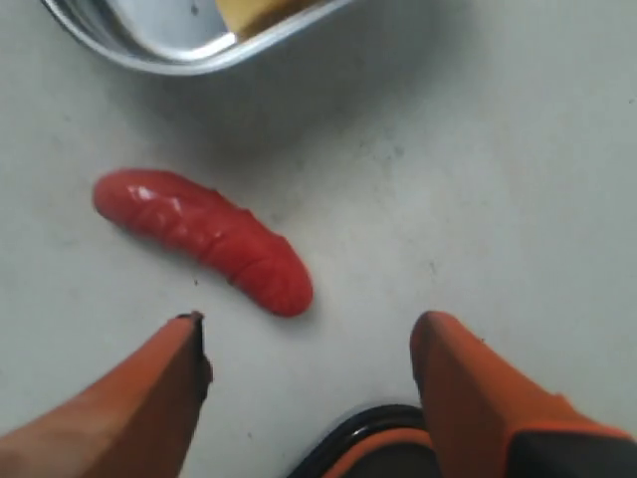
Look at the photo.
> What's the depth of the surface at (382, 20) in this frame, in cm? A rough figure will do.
I'd say 22 centimeters.
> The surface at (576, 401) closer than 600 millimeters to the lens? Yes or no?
Yes
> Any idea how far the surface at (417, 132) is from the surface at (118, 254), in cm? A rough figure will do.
Around 14 centimeters.
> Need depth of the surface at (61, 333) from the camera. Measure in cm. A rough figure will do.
The depth is 20 centimeters.
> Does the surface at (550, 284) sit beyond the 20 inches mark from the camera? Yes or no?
No
